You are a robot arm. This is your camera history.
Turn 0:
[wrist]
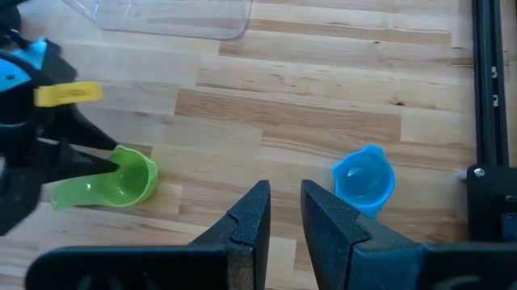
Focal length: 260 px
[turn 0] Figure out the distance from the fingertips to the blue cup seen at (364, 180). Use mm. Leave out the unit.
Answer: 212
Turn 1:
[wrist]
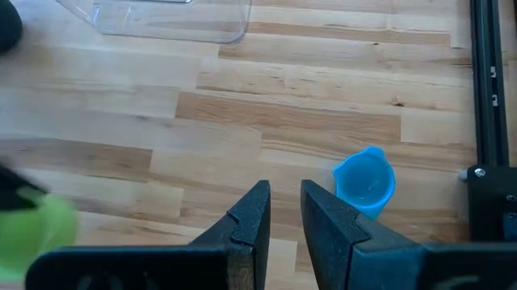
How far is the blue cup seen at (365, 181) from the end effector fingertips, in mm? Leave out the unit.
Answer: 213
